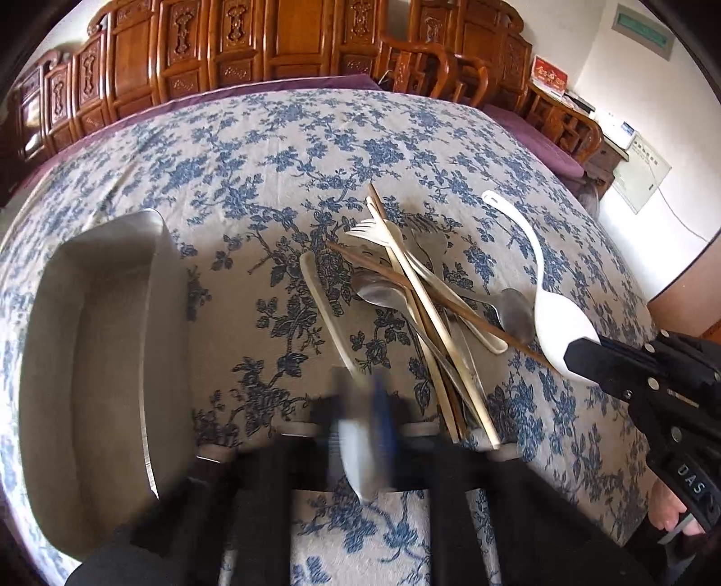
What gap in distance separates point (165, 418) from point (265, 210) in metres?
0.178

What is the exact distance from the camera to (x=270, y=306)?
0.171 meters

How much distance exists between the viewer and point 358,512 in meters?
0.117

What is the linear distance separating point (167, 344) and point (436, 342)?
0.153m

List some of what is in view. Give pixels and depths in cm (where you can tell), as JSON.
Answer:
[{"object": "wooden chair", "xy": [433, 72]}, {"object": "metal tray", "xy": [90, 343]}, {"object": "spoon", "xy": [554, 316], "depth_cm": 10.4}]

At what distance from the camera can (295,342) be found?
0.162 metres

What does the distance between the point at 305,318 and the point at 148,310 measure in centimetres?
9.4

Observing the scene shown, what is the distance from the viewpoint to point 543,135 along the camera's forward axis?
2.807 ft

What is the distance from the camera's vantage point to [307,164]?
257mm

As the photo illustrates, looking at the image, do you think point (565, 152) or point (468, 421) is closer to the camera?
point (468, 421)

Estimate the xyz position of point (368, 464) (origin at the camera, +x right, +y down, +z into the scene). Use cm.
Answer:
(0.4, 6.3, 9.8)

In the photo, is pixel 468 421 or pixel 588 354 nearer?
pixel 588 354

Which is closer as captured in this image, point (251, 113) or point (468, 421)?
point (468, 421)

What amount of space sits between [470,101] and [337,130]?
0.553 meters

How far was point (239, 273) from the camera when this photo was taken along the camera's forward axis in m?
0.180

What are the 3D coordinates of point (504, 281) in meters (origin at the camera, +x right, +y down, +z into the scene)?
(0.122, -0.022, 0.212)

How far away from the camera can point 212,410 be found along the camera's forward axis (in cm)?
13.3

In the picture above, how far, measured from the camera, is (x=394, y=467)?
0.069m
